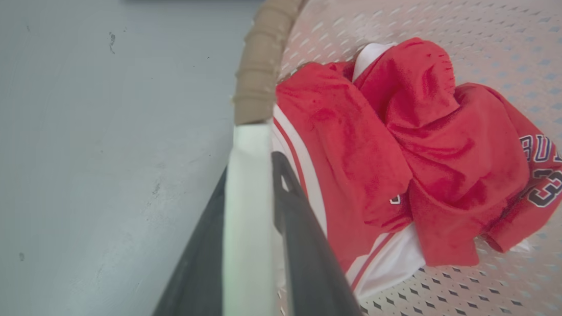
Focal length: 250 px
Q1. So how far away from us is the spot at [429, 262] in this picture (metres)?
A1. Around 0.259 metres.

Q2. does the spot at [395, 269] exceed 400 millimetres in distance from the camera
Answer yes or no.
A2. no

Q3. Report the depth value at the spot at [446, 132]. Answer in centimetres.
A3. 21.3 centimetres.

